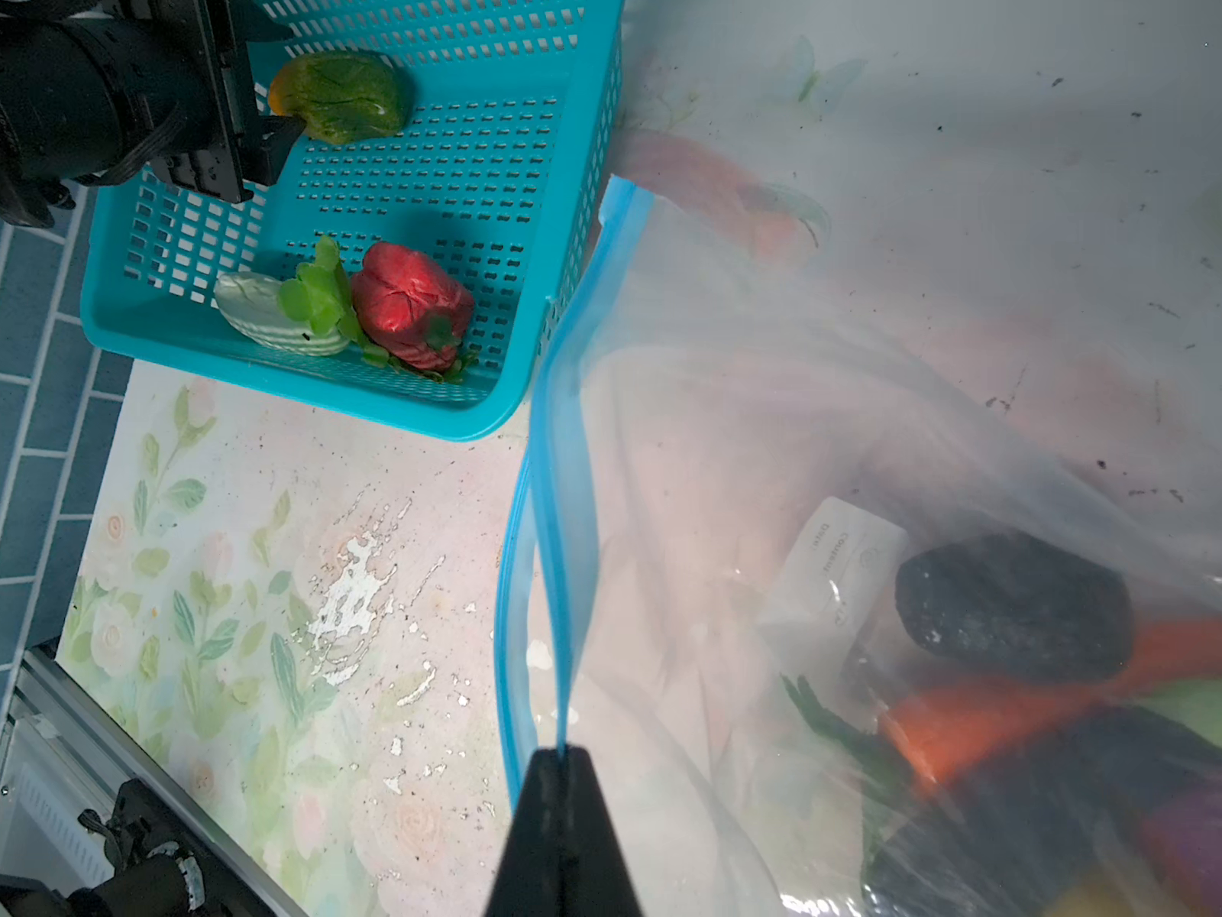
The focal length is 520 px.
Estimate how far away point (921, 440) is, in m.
0.252
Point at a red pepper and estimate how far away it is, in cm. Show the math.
Position in the image: (412, 303)
Edge pixels: (356, 274), (463, 336)
Apparent span = sqrt((463 - 356)**2 + (336 - 274)**2) = 124 px
True span ~ 7.1 cm
Depth = focal length * true span / apparent span = 520 * 7.1 / 124 = 29.8 cm
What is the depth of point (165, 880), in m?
0.395
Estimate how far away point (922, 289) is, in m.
0.256
